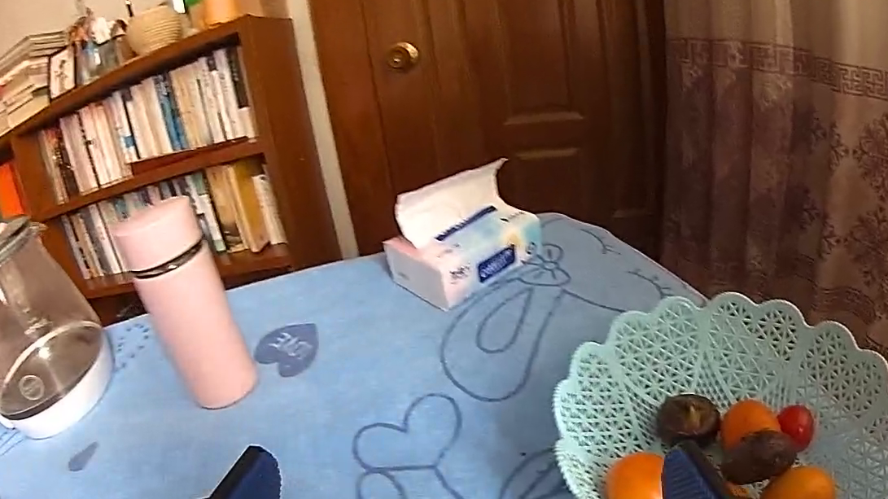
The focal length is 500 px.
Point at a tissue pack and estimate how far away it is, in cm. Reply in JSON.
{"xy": [464, 236], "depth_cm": 45.0}
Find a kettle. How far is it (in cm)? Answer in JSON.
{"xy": [52, 342], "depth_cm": 33.6}
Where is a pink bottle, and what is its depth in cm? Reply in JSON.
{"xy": [165, 251], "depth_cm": 29.6}
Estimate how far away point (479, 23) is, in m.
1.001
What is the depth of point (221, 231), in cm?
108.7
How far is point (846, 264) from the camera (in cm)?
70.5
